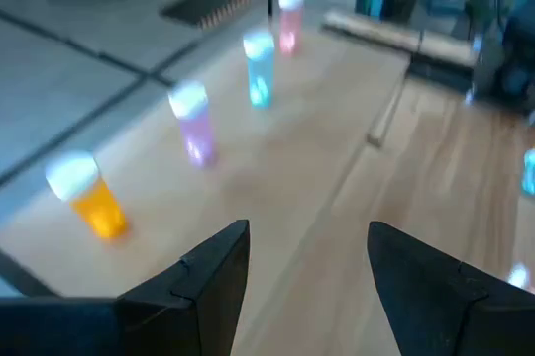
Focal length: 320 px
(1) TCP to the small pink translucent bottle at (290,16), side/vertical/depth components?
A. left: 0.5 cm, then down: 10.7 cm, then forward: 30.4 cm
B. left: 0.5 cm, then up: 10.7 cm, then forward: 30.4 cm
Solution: B
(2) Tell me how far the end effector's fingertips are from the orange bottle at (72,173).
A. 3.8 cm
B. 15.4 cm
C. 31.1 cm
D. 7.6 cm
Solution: B
